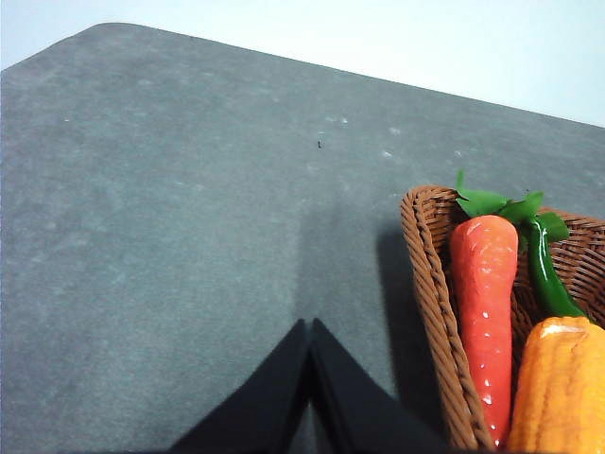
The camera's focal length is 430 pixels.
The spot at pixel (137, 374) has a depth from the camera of 8.8 inches.
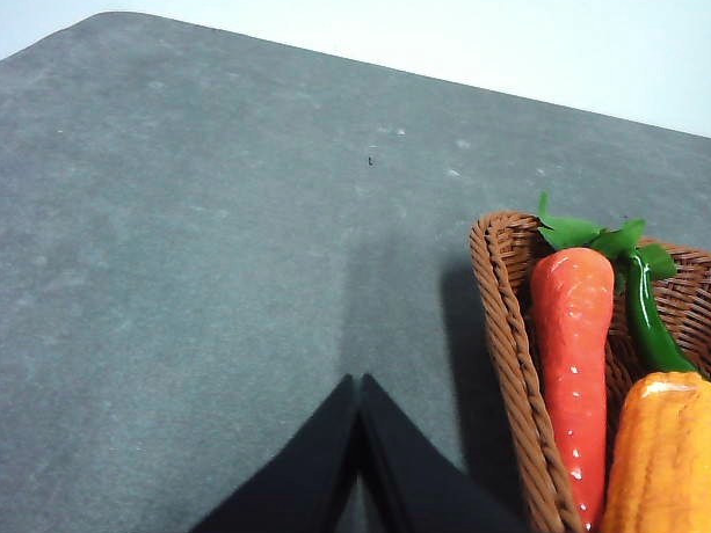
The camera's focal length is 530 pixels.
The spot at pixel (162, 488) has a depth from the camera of 8.3 inches.
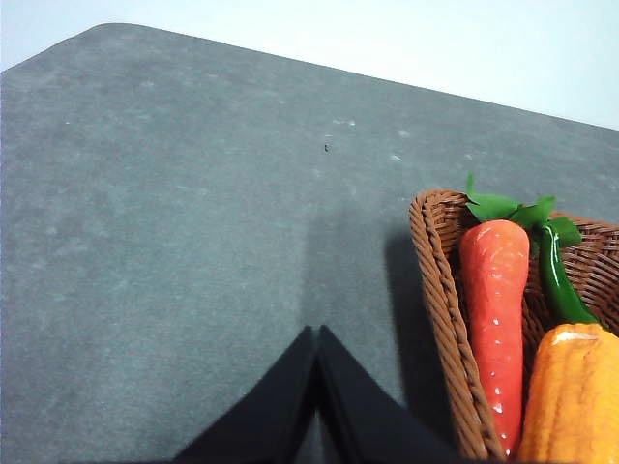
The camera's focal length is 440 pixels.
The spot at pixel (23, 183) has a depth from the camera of 12.9 inches.
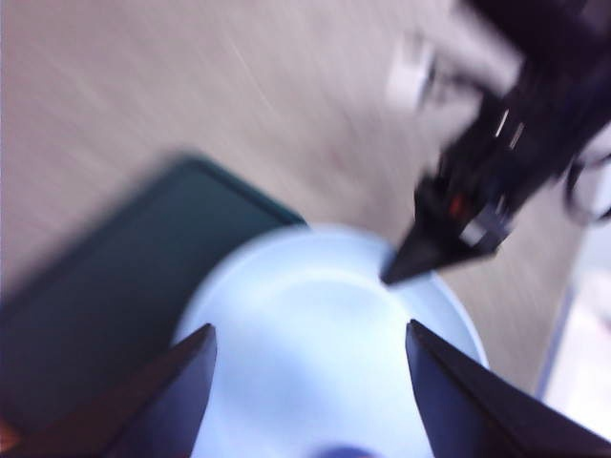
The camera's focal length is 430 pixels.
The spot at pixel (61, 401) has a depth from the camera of 11.1 inches.
